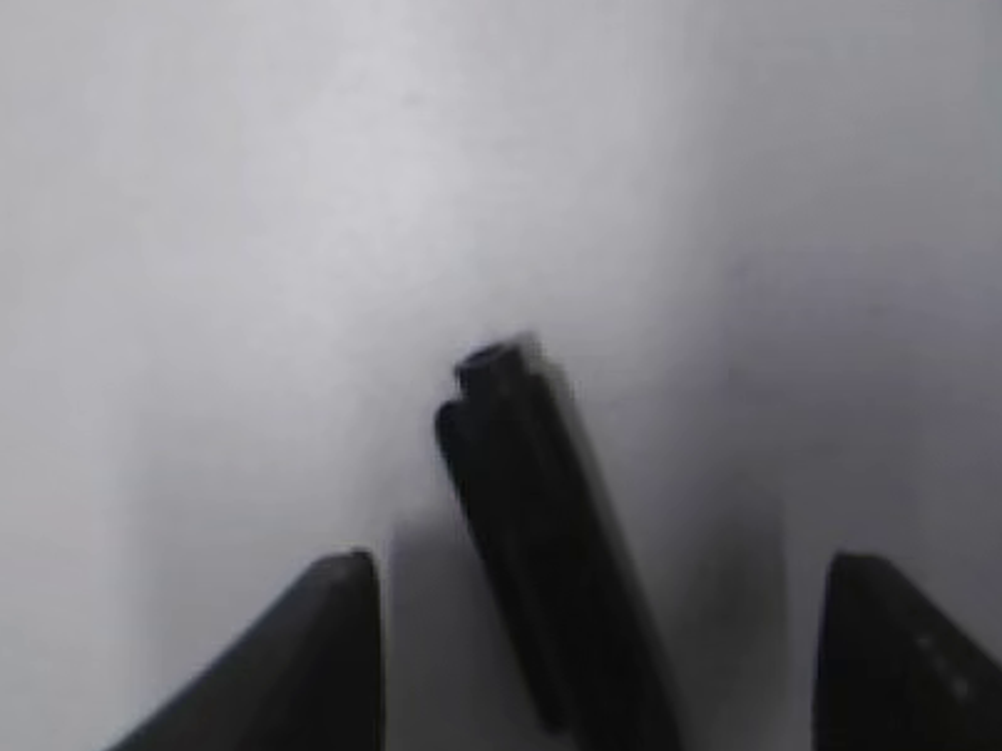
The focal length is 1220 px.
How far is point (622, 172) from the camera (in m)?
0.127
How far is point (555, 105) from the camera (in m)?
0.126
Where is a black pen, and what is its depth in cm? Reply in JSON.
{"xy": [563, 610], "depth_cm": 12.8}
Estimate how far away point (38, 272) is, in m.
0.132
